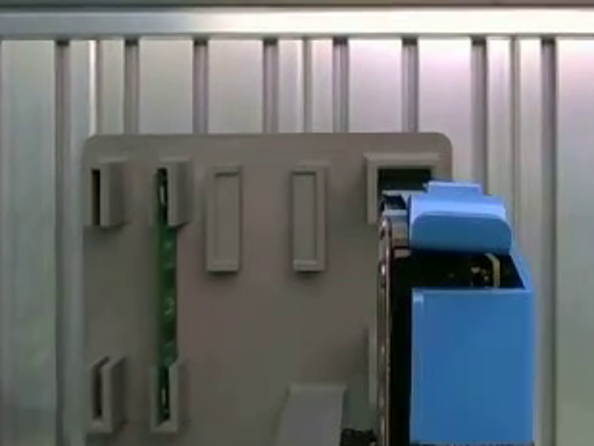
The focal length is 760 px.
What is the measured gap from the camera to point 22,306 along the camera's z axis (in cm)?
45.9

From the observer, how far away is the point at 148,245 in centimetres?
43.7

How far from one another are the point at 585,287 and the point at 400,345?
33.9cm

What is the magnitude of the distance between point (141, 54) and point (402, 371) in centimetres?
35.2

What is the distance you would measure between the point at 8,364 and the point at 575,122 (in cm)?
35.1

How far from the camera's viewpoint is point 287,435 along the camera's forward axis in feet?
1.180

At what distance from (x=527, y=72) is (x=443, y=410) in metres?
0.340

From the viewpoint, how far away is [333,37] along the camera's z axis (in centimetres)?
42.6

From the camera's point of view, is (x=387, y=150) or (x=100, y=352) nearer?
(x=387, y=150)

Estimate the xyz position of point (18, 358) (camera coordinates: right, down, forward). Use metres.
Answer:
(-0.156, 0.075, 0.463)

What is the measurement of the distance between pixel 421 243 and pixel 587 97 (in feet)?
1.102

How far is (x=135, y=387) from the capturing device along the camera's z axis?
0.445 metres

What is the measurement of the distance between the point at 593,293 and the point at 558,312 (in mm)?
23

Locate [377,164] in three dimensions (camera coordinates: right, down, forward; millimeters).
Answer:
(44, -32, 410)

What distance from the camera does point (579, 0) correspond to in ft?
1.345

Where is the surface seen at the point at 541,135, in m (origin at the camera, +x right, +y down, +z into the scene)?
(0.139, -0.050, 0.419)

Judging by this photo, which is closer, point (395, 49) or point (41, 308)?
point (395, 49)

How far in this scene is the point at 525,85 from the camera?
41.7cm

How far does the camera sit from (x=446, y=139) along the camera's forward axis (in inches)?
16.41

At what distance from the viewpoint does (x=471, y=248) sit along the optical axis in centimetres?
12.0

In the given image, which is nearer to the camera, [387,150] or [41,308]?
[387,150]
